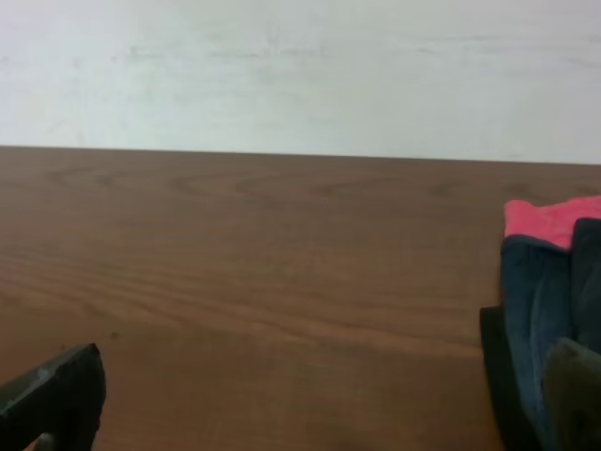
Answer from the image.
The real-world distance between point (167,374) and point (76,287) is approximately 0.15 metres.
Point (512,186) and point (246,108) differ in depth, and the closer of them is point (512,186).
From where the picture was taken, point (523,153) is about 0.55 metres away.
